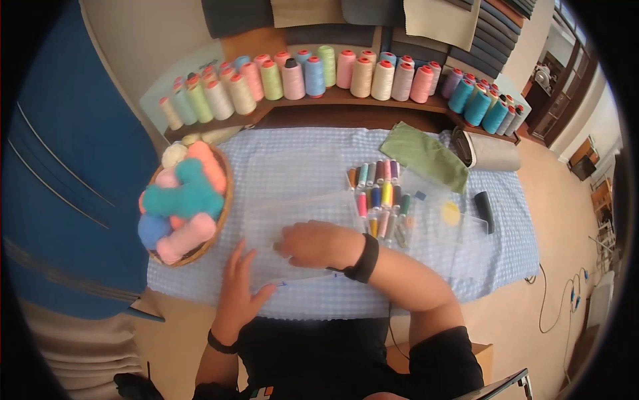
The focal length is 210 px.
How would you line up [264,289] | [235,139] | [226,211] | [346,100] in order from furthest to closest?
[235,139] → [346,100] → [226,211] → [264,289]

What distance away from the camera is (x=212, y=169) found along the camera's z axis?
0.406 meters

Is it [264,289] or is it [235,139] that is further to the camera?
[235,139]

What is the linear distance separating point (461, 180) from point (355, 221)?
11.45 inches

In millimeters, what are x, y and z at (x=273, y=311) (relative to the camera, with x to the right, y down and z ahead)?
(-85, 225, 371)

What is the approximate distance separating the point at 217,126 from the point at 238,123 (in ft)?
0.220

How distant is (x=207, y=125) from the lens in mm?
484

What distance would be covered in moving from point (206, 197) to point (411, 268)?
0.376 meters

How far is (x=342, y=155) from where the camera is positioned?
1.686ft

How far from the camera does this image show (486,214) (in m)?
0.400

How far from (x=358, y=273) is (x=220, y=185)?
321 millimetres

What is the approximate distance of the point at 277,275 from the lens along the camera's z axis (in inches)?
15.61

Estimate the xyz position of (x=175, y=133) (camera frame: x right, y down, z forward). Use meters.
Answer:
(-0.419, -0.205, 0.486)

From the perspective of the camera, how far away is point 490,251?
1.208 feet

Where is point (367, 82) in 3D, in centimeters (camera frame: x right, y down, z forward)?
(12.9, -29.7, 43.9)

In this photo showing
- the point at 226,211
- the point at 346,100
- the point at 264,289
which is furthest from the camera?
the point at 346,100

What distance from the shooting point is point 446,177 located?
1.446ft

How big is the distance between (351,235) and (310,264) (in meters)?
0.076

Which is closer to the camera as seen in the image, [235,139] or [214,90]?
[214,90]

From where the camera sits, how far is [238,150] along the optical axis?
1.774ft

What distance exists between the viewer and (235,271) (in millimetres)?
339

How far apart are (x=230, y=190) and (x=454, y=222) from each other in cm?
51.9
